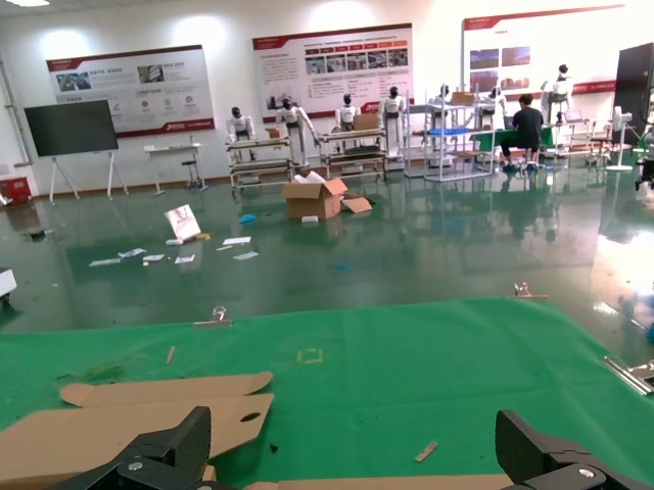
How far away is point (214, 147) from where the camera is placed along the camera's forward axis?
7.256 metres

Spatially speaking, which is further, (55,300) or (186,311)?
(55,300)

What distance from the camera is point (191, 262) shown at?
3606mm

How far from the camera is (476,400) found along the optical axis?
1.653ft

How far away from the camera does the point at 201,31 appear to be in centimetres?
676.5

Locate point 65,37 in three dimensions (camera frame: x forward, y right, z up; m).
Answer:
(6.579, -4.376, 3.504)

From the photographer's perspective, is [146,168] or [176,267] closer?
[176,267]

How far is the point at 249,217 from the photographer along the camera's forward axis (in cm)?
499.6

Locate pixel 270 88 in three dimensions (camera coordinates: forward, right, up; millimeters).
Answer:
(7077, -1043, 2829)

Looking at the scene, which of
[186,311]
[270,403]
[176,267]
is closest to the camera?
[270,403]

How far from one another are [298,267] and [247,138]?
14.780ft

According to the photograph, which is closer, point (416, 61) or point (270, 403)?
point (270, 403)

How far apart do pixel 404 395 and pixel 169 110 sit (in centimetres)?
759.5

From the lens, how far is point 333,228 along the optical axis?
14.371 feet

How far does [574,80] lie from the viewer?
22.731 feet

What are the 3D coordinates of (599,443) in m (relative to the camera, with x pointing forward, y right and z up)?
(0.421, 0.287, -0.209)

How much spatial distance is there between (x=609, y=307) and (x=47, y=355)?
2721 mm

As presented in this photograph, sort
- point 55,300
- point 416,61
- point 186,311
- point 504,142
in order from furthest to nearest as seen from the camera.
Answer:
1. point 416,61
2. point 504,142
3. point 55,300
4. point 186,311

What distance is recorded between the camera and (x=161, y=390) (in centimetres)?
57.7

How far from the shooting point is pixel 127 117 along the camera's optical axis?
6968 mm

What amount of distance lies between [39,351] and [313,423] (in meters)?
0.557

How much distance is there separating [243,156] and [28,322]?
4973 millimetres

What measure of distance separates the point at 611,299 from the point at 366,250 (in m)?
1.858
